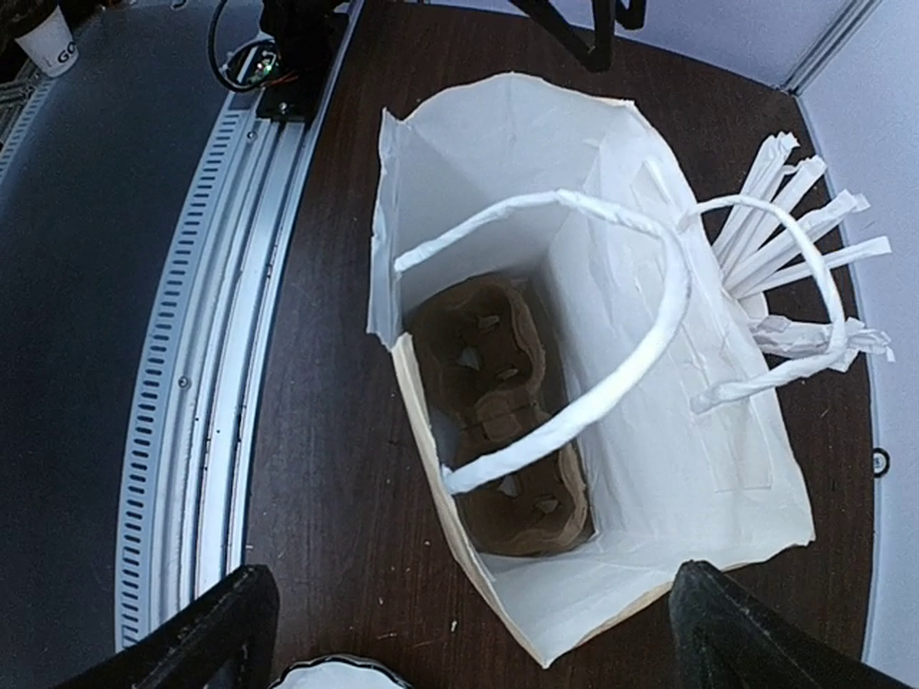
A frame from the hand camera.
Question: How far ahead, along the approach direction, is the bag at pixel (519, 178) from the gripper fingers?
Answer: The bag at pixel (519, 178) lies ahead of the gripper tips, along the gripper axis, by 0.191 m.

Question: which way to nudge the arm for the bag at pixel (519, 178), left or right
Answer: To reach the bag at pixel (519, 178), the hand has to go right.

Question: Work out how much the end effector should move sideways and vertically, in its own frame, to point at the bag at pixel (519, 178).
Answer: The sideways and vertical offset from the gripper's axis to the bag at pixel (519, 178) is 0.025 m to the right and 0.067 m up.

